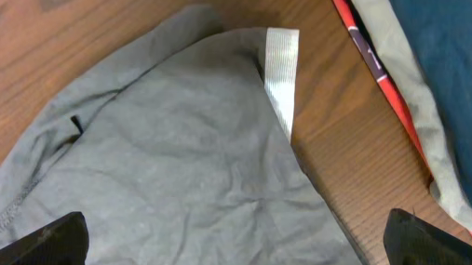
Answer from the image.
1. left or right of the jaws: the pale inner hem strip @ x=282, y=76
Right.
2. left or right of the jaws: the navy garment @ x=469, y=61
Right.
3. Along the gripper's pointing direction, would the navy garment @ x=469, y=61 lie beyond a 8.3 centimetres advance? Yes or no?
Yes
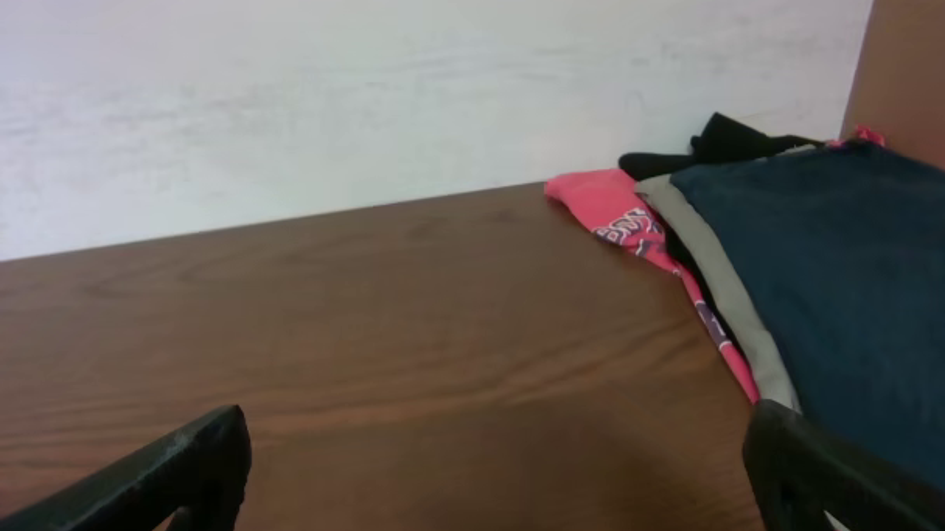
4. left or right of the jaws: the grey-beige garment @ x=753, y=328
Right.
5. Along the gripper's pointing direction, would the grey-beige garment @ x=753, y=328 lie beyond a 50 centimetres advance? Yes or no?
No
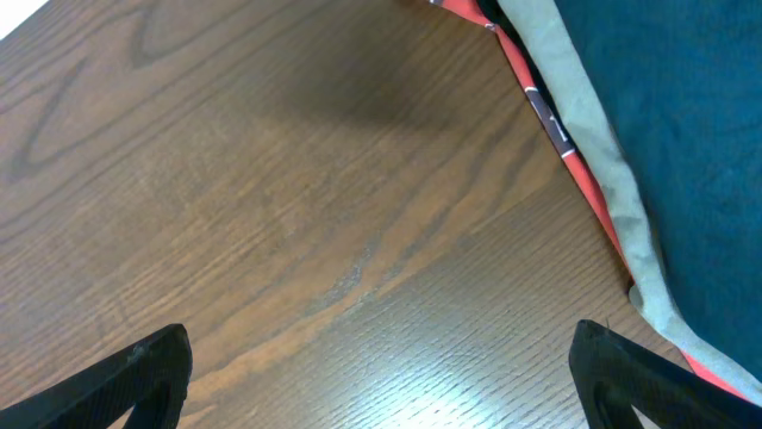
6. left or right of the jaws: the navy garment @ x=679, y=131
Right.
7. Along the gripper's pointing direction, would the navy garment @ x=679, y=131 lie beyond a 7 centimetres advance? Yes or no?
Yes
